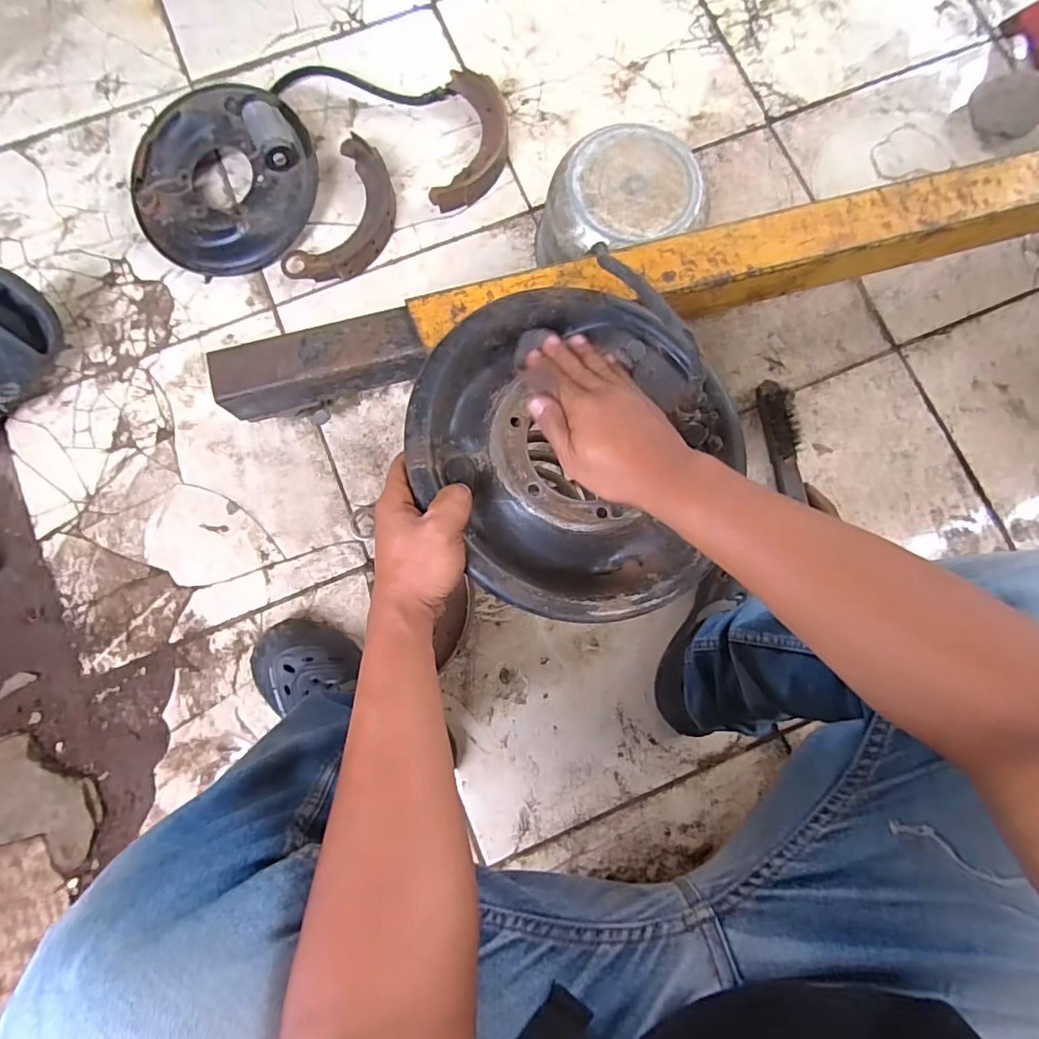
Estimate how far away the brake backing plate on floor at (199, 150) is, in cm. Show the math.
Edge pixels: (223, 83), (223, 277)
Real span across the line of sight ≈ 27.4 cm
Span in the image = 277 - 83 = 194 px
Focal length ≈ 530 px
Depth = focal length · real span / span in the image = 530 · 27.4 / 194 = 74.9 cm
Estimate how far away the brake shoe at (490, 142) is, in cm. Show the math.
Edge pixels: (471, 70), (445, 213)
Real span across the line of sight ≈ 21.7 cm
Span in the image = √((471 - 445)² + (213 - 70)²) = 145 px
Depth = focal length · real span / span in the image = 530 · 21.7 / 145 = 79.3 cm
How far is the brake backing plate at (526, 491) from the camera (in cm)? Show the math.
Edge pixels: (406, 455), (747, 455)
Real span across the line of sight ≈ 26.8 cm
Span in the image = 747 - 406 = 341 px
Depth = focal length · real span / span in the image = 530 · 26.8 / 341 = 41.7 cm
